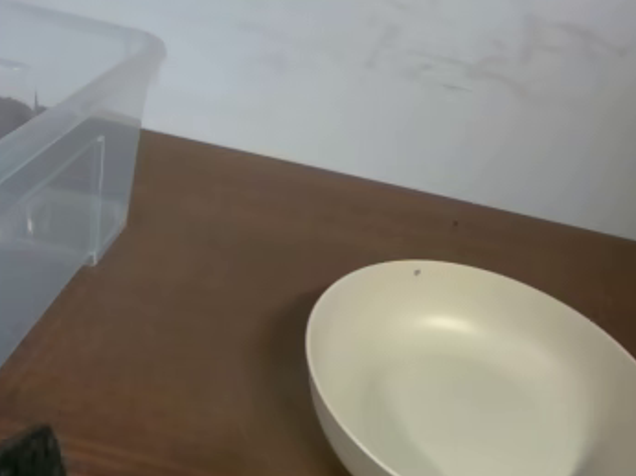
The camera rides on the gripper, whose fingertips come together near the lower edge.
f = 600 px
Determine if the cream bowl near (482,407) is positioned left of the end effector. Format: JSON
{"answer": false}
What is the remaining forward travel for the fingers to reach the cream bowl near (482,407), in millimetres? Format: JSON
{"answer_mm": 217}
